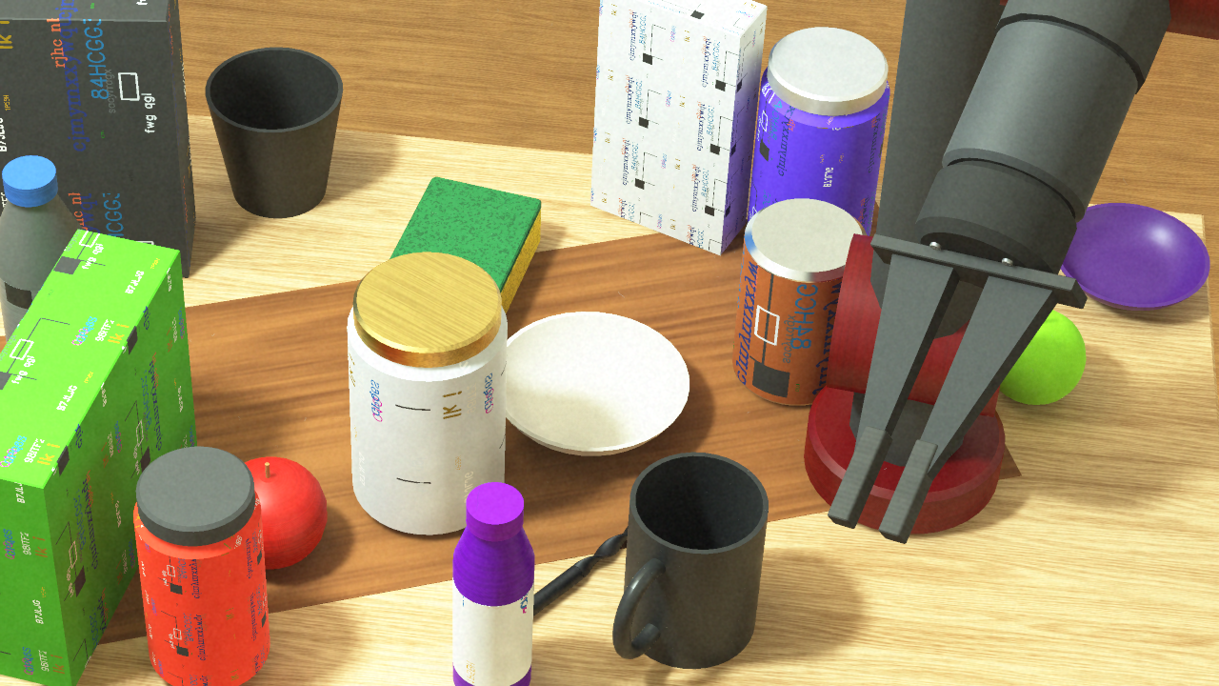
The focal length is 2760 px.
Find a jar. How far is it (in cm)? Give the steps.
Location: (426, 390)
Opposite edges: (427, 252), (427, 534)
Apparent span = 534 − 252 = 282 px
Real span ≈ 16.5 cm
Depth = focal length × real span / apparent span = 2760 × 16.5 / 282 = 161.5 cm
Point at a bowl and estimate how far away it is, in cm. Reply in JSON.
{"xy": [1135, 257], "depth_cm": 179.6}
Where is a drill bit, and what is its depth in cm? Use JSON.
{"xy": [576, 573], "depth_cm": 157.0}
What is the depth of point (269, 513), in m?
1.535
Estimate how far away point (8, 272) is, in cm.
158.7
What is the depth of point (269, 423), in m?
1.659
